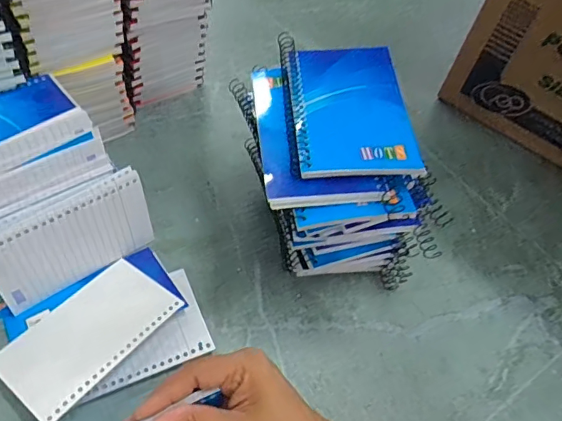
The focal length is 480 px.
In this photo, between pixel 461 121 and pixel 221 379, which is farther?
pixel 461 121

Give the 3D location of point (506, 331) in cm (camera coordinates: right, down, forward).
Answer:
(19.5, 10.5, 43.1)

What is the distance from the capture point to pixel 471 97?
0.58m

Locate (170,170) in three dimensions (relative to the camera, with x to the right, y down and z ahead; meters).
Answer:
(-0.115, -0.041, 0.491)

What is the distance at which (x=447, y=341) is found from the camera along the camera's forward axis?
0.42m

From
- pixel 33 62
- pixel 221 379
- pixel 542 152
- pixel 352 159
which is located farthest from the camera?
pixel 542 152

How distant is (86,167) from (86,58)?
130 millimetres

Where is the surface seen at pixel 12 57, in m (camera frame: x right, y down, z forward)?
(-0.214, -0.122, 0.369)

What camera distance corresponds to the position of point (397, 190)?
327 mm

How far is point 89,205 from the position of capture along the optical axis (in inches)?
14.36

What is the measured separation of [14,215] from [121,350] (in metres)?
0.13

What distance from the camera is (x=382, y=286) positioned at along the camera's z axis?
1.433 ft

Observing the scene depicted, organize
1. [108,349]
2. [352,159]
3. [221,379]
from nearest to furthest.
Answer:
[221,379]
[352,159]
[108,349]

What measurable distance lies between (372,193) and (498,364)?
8.23 inches

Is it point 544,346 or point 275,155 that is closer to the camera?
point 275,155

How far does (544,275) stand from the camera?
0.46 meters

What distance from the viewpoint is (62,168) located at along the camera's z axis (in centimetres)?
36.1

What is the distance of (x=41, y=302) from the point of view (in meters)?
0.38

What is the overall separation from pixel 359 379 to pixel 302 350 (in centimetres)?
4.9

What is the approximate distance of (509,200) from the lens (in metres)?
0.52

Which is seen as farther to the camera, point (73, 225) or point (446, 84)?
point (446, 84)

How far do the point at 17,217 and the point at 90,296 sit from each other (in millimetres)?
90

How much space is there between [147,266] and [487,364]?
0.981 ft
